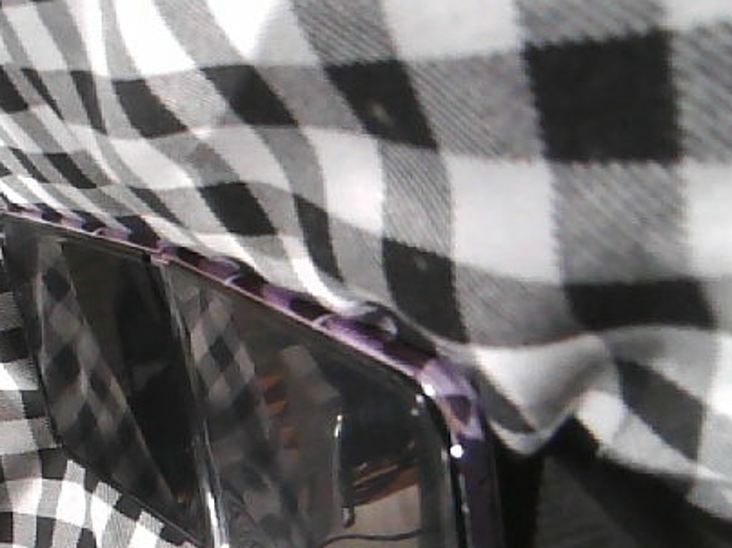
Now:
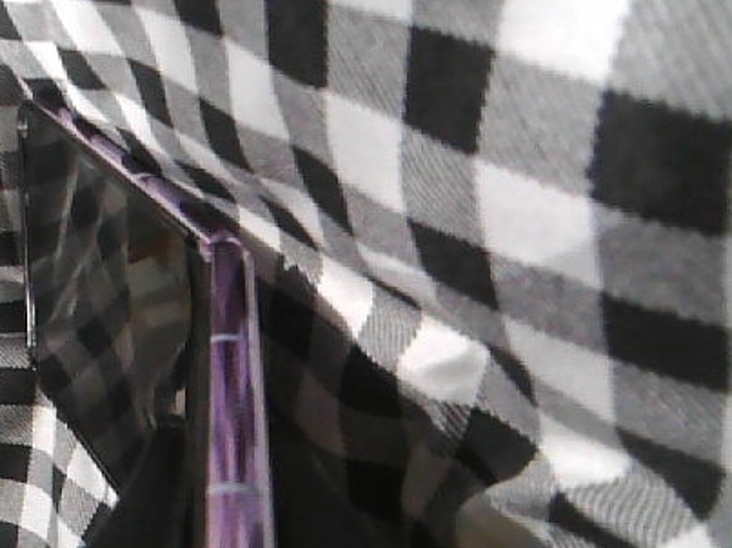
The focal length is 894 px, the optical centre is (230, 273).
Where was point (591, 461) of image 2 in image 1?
moved
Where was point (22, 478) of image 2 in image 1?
[15, 537]
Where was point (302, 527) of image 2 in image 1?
on the gripper
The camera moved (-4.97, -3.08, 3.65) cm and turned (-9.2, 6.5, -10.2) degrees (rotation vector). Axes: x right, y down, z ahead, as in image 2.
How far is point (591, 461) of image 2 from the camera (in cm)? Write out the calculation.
Match in image 1: it moved, so can't triangulate
Estimated depth ~ 9.0 cm
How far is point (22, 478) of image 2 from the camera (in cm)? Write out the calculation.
Match in image 1: (15, 537)
Lens distortion: small
Corrected for the turn = (15, 537) rotated by (9.2, -6.5, 10.2) degrees = (-119, 343)
Parallax in x = -119 - 22 = -141 px
Pixels from centre = -119 - 230 = -349 px
Depth = (focal length * move right - pixels from centre * move ahead) / parallax = (894 * (-4.97) - (-349) * 3.65) / (-141) = (-4443.18 - (-1273.85)) / (-141) = -3169.33 / (-141) = 22.5 cm
